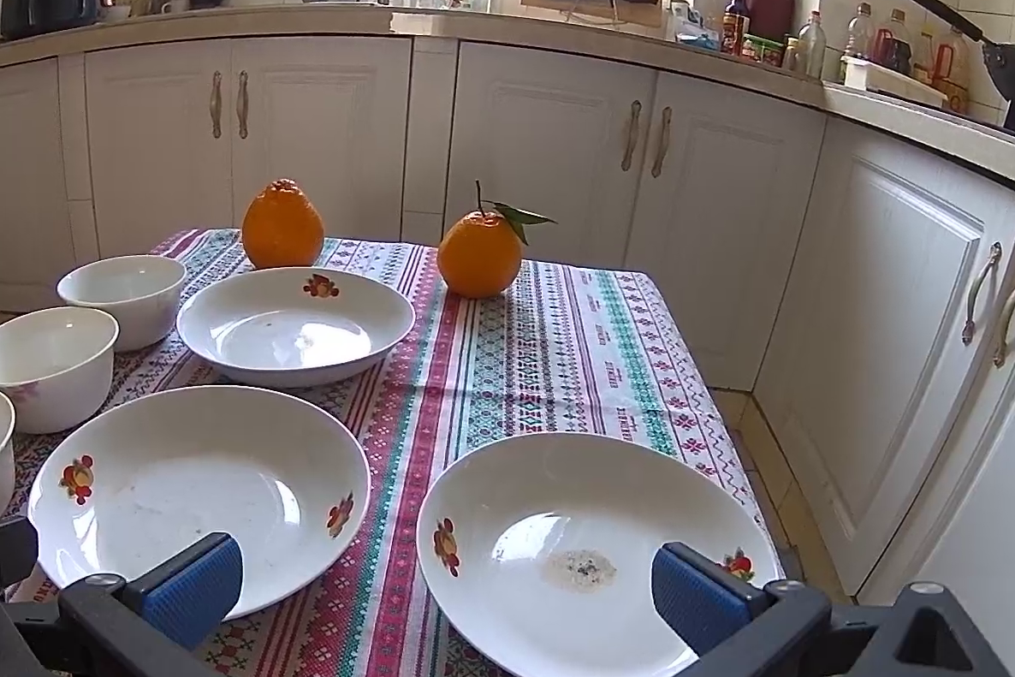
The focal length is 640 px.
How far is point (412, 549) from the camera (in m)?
0.323
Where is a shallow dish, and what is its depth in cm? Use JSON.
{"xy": [539, 533], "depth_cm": 33.2}
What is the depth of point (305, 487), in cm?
34.2
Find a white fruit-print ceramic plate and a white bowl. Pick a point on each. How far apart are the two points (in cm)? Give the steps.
White fruit-print ceramic plate: at (278, 329), depth ~ 50.8 cm
White bowl: at (64, 383), depth ~ 33.6 cm
Gap across the image ~ 10.4 cm
Depth gap = 50.8 - 33.6 = 17.2 cm
Straight-line distance = sqrt(gap across the image**2 + depth gap**2) = sqrt(10.4**2 + 17.2**2) = 20.1 cm
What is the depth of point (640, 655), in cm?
26.7
